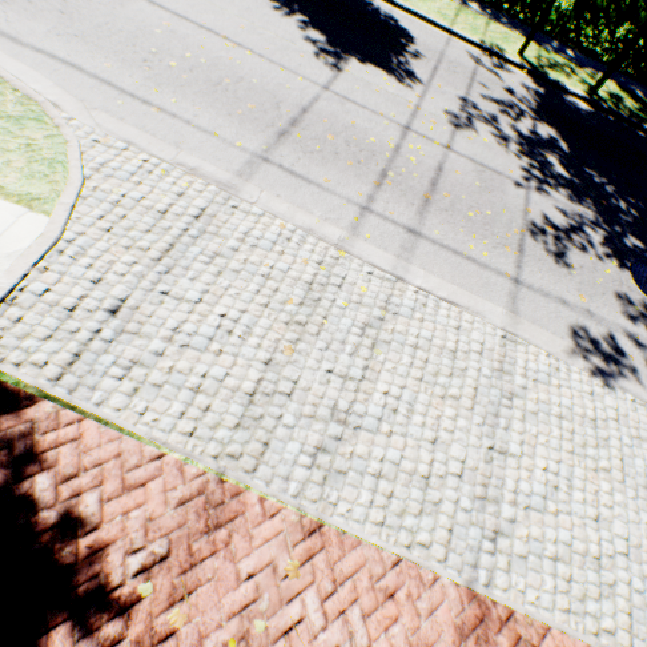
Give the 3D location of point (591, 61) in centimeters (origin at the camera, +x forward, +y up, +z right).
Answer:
(1251, 840, 862)

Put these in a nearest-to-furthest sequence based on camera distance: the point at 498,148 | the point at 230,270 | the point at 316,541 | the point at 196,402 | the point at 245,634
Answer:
the point at 245,634 → the point at 316,541 → the point at 196,402 → the point at 230,270 → the point at 498,148

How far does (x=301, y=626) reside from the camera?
3.83 metres

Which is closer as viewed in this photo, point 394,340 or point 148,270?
point 148,270

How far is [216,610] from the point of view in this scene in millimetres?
3728

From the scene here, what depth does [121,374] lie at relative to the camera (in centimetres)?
453

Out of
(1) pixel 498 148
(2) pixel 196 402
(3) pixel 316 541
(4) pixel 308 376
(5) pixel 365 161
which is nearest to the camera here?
(3) pixel 316 541

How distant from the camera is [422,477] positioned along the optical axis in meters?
4.78

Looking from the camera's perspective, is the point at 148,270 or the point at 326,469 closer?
the point at 326,469

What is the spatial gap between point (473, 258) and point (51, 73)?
7086 mm

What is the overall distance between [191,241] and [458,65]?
8.82 meters

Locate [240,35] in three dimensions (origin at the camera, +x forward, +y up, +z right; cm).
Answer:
(817, 582, -167)

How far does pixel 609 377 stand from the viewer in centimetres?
619

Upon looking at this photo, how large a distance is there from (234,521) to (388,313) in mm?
3002

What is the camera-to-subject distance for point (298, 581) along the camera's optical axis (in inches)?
158

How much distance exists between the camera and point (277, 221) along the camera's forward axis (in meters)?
6.02

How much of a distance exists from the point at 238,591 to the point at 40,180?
16.7ft

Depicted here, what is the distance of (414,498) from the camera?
4.66 m

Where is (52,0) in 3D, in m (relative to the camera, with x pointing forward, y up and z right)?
(7.21, 5.67, -4.73)

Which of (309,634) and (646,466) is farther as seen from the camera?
(646,466)

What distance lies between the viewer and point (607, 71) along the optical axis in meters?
10.7

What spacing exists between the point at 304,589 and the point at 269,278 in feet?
10.9

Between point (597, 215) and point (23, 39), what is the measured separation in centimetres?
1074
